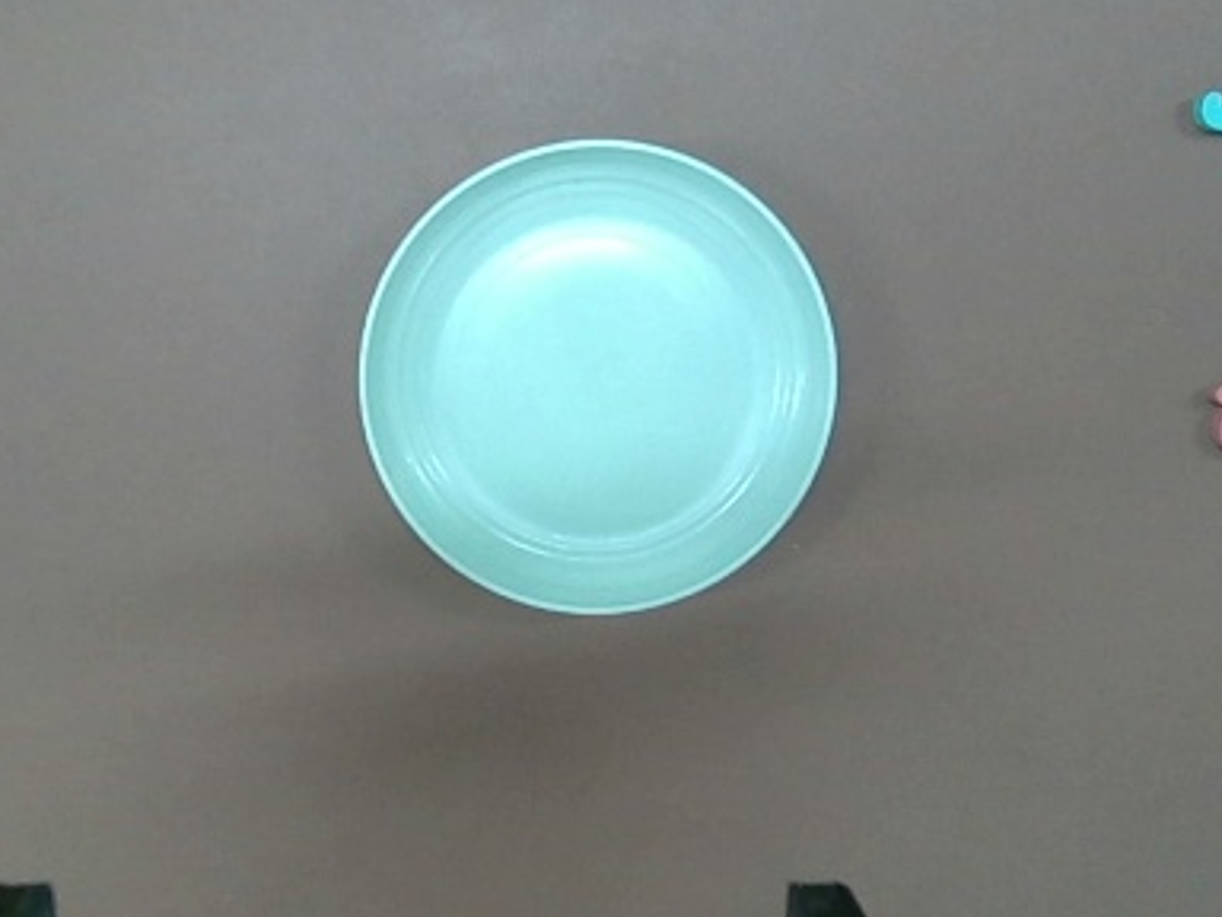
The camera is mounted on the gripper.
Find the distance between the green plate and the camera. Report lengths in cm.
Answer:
About 53.1 cm
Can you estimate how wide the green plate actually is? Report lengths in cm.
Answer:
About 19.6 cm
